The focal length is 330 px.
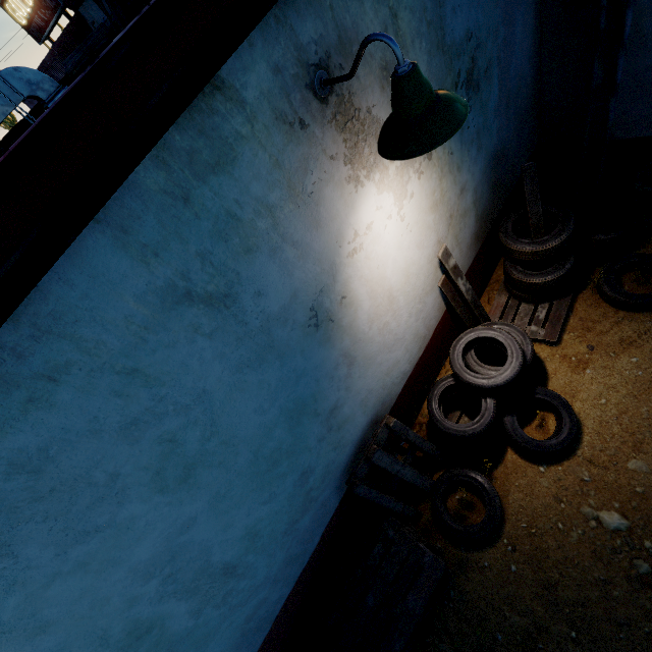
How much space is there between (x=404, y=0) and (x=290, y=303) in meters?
1.97

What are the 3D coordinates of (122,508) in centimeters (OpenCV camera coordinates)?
(-104, 94, 167)

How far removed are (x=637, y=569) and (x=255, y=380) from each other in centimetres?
363

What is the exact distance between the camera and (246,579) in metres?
2.63

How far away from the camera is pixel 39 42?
14250 millimetres

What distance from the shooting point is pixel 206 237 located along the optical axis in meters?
1.56

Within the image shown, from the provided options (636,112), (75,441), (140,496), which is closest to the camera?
(75,441)

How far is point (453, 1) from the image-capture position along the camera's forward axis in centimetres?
231

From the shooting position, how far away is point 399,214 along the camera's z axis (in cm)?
262

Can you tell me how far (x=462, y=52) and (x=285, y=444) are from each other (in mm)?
3344

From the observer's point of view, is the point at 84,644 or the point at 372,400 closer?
the point at 84,644

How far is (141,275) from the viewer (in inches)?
55.3

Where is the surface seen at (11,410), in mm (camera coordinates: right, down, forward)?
(-1184, 317, 1229)

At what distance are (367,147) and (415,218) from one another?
863 millimetres

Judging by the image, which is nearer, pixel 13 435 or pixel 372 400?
pixel 13 435

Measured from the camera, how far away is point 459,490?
3.67 m

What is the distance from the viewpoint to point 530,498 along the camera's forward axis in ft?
10.9

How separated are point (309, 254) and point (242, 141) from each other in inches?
28.5

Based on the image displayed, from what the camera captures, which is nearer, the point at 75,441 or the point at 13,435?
the point at 13,435

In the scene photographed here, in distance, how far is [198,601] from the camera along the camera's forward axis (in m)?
2.30

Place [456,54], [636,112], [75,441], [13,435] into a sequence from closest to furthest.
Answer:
[13,435], [75,441], [456,54], [636,112]

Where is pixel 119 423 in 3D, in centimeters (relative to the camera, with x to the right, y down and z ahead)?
(-97, 46, 153)

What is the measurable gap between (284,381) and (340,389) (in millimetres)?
687
